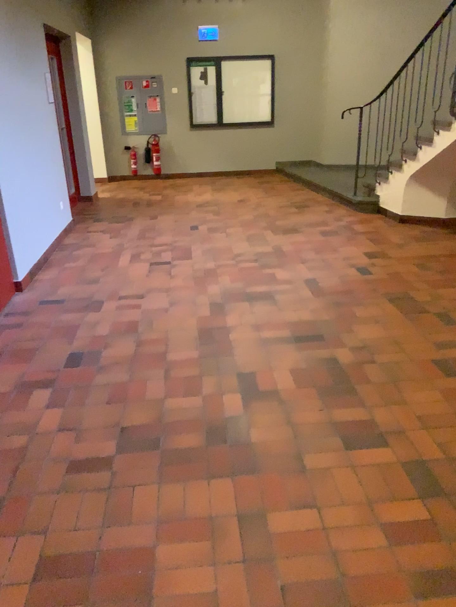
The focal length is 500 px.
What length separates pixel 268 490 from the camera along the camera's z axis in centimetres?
201

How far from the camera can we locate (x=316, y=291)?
394 cm

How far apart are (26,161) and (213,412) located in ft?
9.98

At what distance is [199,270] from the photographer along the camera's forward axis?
4.49m

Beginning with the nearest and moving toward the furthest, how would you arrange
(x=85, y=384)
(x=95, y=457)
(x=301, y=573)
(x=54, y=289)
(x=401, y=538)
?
(x=301, y=573)
(x=401, y=538)
(x=95, y=457)
(x=85, y=384)
(x=54, y=289)

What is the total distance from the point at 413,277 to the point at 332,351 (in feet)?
4.98

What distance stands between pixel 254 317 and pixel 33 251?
2.17 m

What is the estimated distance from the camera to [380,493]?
1975 millimetres

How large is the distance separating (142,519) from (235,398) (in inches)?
34.5

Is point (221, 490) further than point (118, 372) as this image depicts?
No

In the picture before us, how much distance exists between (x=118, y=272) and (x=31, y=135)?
150cm

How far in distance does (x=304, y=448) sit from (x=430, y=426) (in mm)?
612

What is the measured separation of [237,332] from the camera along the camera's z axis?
334cm

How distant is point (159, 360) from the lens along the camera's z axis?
119 inches

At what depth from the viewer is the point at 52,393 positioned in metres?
2.71

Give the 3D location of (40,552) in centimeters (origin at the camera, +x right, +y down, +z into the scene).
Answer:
(-66, 90, 177)

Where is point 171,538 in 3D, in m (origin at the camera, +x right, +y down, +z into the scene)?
(-0.20, 0.87, 1.81)

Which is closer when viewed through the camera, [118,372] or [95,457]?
[95,457]

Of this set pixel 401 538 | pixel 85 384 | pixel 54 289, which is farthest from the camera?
pixel 54 289

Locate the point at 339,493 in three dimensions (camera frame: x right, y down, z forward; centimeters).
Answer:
(44, 77, 198)

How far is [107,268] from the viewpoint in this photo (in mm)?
4605

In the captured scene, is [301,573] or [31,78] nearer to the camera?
[301,573]

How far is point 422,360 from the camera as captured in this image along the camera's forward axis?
292cm
